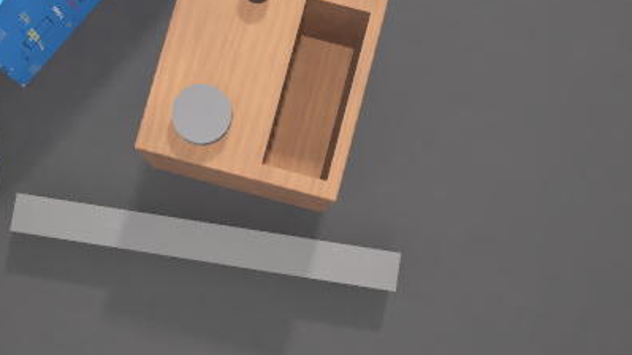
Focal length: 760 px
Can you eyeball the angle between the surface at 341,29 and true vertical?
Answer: 0°
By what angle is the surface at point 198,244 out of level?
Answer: 0°
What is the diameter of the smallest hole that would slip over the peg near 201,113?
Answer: 2.9 cm
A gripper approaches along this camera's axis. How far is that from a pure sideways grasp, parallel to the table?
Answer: 82°
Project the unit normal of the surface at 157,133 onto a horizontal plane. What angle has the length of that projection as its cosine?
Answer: 90°
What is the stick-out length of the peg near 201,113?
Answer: 0.8 cm
